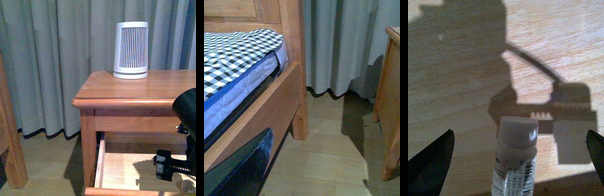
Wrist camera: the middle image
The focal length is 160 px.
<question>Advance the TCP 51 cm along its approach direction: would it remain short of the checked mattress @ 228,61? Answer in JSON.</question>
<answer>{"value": false}</answer>
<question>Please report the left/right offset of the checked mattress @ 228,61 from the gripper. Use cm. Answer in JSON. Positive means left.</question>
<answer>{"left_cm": 18.0}</answer>
